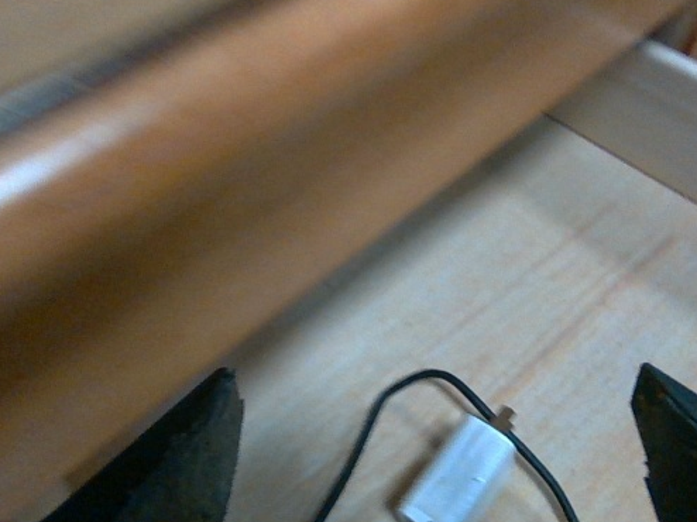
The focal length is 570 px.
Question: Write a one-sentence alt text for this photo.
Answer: A small silvery block and a thin black cord lie on a pale wooden surface beside a brown wooden edge.

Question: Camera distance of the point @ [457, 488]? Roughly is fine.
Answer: I'd estimate 22 cm.

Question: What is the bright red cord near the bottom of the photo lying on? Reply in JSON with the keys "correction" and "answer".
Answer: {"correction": "The cord is black, not bright red.", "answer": "a pale wooden surface"}

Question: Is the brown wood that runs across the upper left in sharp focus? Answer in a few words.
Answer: No, it's blurry.

